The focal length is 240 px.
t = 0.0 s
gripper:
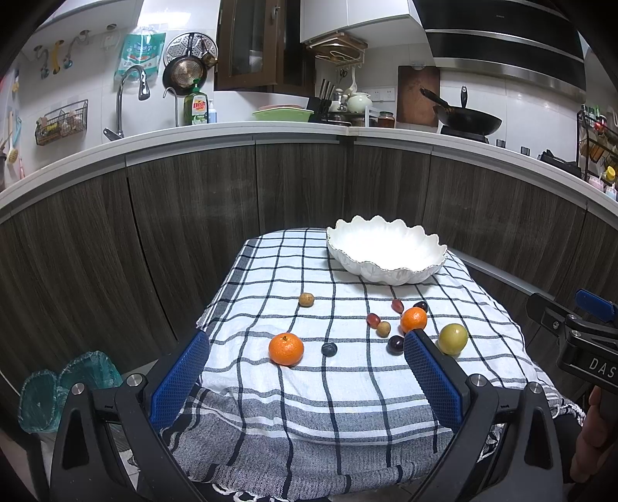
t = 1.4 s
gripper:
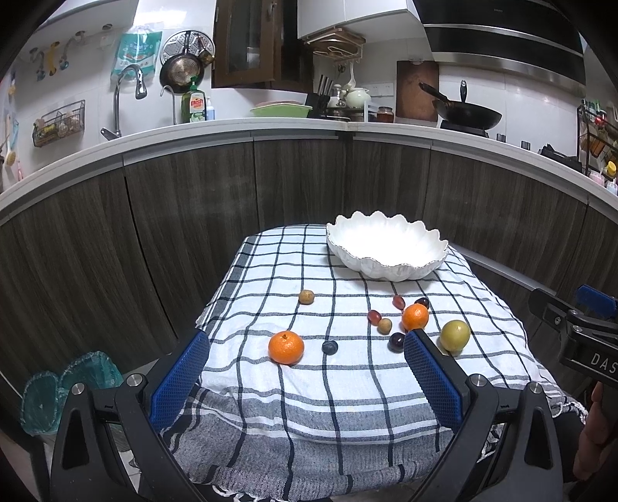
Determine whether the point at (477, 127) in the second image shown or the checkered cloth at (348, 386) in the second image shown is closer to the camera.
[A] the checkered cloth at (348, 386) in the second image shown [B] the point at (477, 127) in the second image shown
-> A
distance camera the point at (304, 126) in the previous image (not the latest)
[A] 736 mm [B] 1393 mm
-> A
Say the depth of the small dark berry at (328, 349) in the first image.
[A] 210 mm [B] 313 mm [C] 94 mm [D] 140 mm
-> B
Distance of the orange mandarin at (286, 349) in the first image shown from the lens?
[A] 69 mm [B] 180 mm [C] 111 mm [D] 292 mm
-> D
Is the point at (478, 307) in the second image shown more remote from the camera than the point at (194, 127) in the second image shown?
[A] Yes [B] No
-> B
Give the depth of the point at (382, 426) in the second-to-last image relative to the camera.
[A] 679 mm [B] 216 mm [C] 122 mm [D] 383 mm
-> B
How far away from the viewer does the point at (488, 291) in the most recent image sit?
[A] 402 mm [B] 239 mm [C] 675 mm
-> A
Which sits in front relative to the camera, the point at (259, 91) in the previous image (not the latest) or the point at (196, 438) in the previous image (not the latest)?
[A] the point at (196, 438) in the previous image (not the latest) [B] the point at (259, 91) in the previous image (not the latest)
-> A
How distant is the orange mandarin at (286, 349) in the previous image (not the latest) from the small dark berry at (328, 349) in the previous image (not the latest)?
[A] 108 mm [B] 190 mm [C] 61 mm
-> C
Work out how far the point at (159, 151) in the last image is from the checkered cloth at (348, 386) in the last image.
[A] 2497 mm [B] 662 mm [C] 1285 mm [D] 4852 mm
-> B
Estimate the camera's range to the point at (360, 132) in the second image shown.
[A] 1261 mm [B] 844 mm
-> B
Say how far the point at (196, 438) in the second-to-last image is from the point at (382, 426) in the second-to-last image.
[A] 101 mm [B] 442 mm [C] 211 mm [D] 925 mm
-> C
